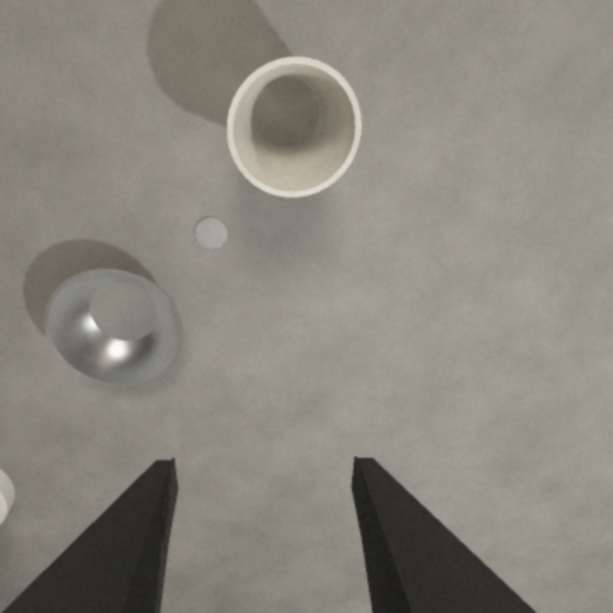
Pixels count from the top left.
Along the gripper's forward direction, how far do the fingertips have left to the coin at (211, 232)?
24.5 cm
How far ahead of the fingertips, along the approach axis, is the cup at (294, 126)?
24.4 cm
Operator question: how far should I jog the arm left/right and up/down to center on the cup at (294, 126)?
Right by 2.2 cm, up by 5.1 cm
